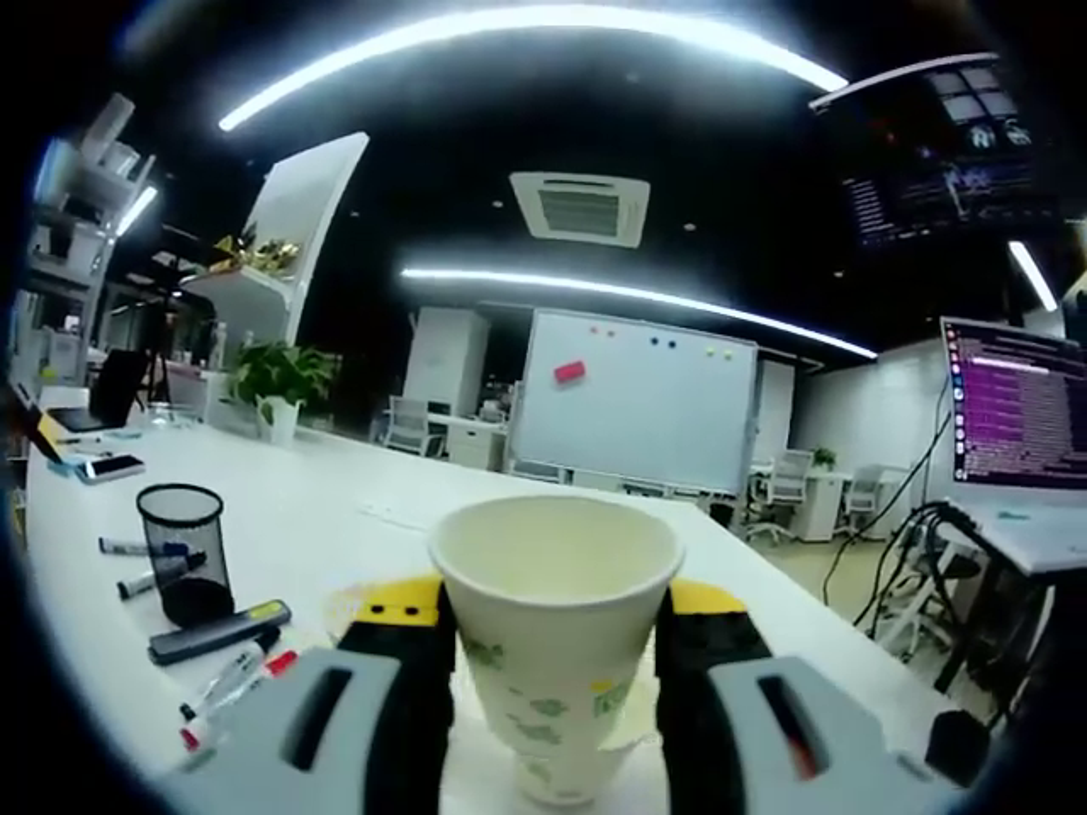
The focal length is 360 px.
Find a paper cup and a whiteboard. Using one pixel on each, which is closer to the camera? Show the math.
Paper cup: pixel (556, 581), depth ~ 12.1 cm
Whiteboard: pixel (658, 411), depth ~ 129.3 cm
Compare the depths: 12.1 < 129.3
Closer to the camera: paper cup
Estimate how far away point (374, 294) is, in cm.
493.2
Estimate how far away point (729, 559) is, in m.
0.548
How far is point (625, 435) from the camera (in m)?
1.303
